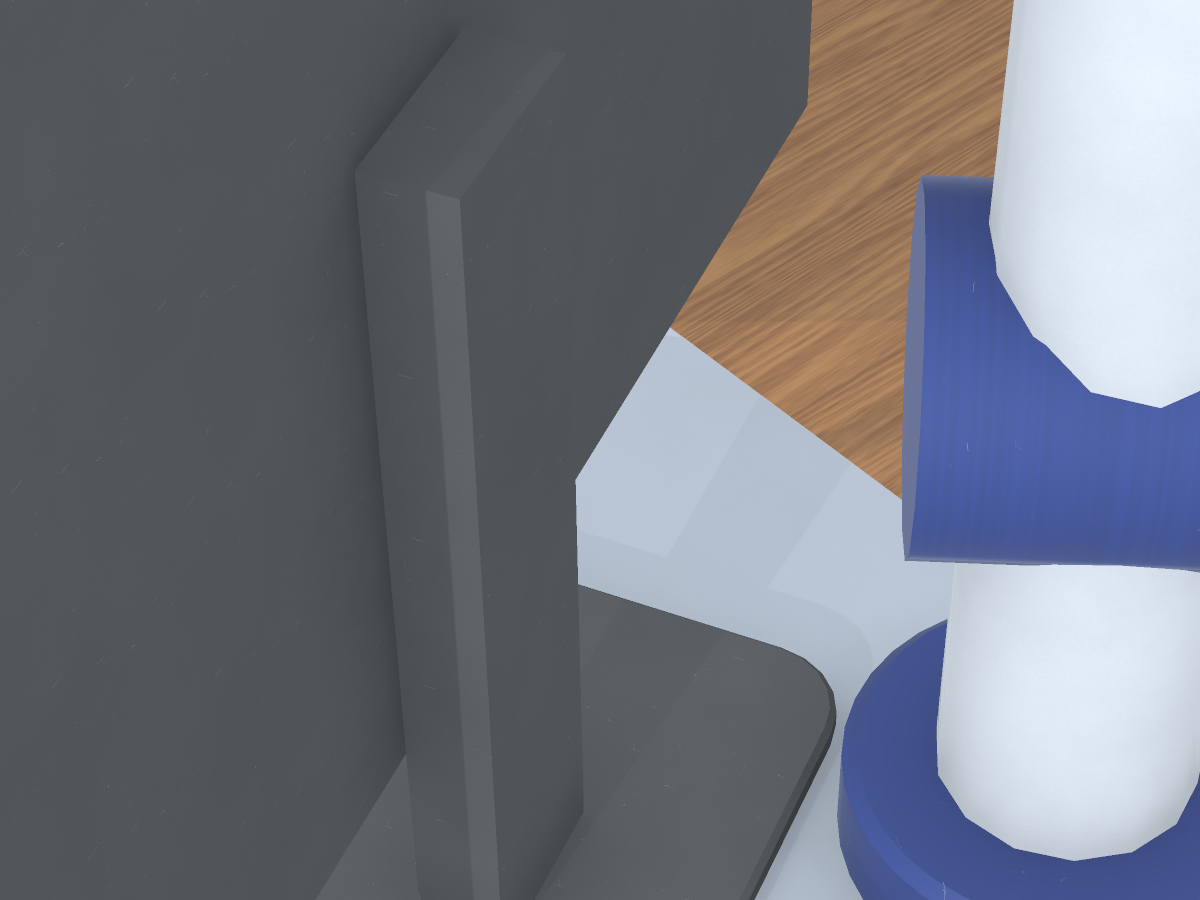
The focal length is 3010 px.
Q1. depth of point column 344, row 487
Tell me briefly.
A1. Point column 344, row 487 sits about 27.4 inches away.

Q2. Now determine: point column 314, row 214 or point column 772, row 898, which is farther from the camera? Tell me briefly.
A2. Point column 772, row 898 is farther.

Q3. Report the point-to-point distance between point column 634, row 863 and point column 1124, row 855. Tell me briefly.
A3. Around 5.4 inches, point to point.

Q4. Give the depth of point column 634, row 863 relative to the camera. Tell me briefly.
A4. Close to 33.5 inches.

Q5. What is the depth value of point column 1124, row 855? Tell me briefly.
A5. Roughly 32.3 inches from the viewpoint.

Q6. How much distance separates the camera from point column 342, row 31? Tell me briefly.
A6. Point column 342, row 31 sits about 24.6 inches away.

